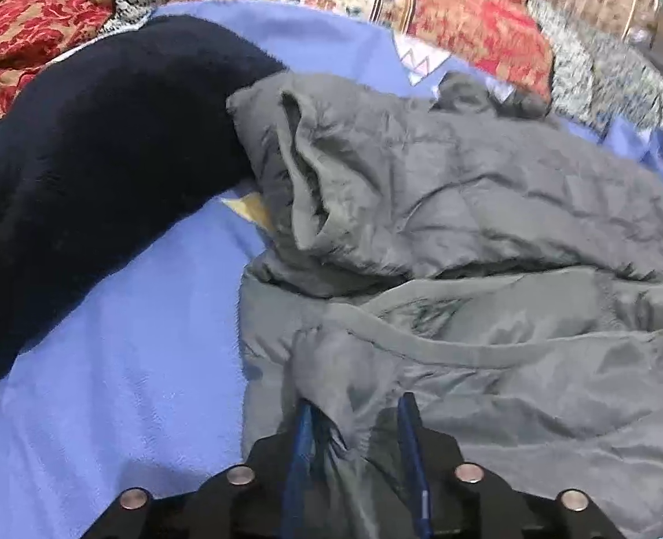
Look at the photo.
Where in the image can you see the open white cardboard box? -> There isn't an open white cardboard box in this view.
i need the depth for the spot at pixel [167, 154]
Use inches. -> I'd estimate 9.0 inches.
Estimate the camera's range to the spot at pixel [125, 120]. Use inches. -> 8.2 inches or so.
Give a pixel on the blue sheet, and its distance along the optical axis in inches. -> [131, 343], 7.2 inches
